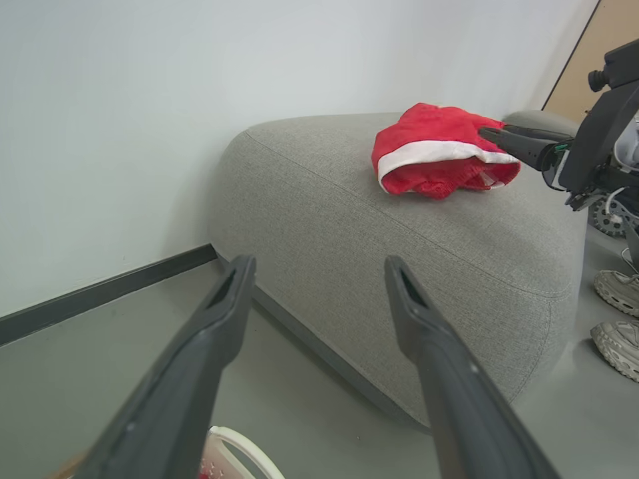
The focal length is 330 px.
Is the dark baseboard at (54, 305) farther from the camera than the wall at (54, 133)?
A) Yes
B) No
A
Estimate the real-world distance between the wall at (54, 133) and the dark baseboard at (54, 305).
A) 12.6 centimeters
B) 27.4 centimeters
B
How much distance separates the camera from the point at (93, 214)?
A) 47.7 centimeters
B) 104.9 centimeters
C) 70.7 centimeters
A
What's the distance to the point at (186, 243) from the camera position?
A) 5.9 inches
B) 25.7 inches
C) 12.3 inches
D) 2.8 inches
B
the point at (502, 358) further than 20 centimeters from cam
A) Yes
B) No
A
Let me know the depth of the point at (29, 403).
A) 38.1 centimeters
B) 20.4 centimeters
A
